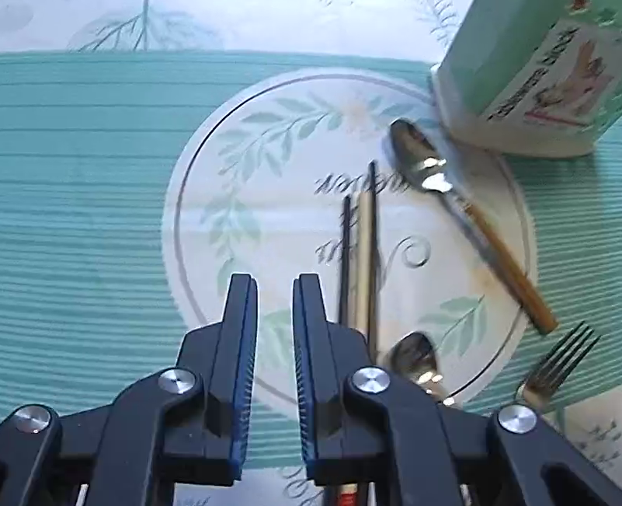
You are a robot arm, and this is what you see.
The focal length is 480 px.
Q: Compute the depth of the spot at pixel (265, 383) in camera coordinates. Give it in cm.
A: roughly 22.8 centimeters
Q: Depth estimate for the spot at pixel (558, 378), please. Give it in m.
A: roughly 0.253 meters
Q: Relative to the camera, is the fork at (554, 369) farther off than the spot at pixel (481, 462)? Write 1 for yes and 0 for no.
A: 1
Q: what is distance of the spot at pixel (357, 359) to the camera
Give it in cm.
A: roughly 8.9 centimeters
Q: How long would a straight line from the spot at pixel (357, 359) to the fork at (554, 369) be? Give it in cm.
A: roughly 22.1 centimeters
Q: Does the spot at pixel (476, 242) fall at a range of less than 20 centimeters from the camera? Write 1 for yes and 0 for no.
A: 0
